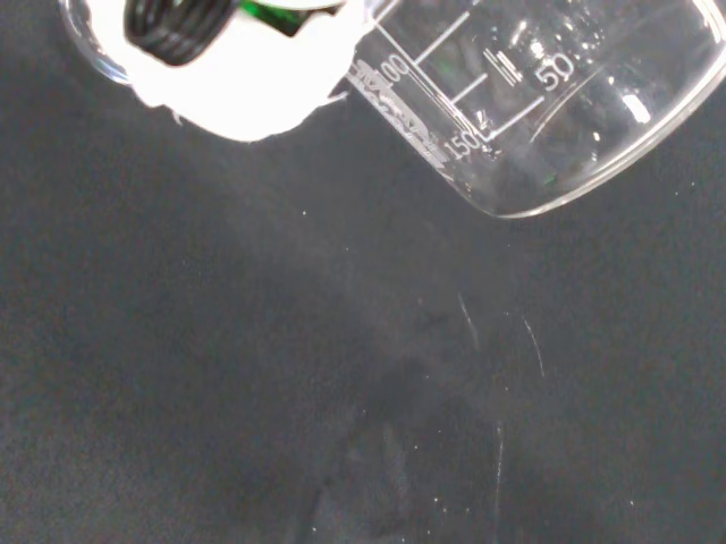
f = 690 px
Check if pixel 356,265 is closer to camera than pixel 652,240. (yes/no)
Yes
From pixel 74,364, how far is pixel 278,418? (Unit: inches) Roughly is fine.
About 3 in
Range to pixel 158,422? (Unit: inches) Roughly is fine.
About 10 in
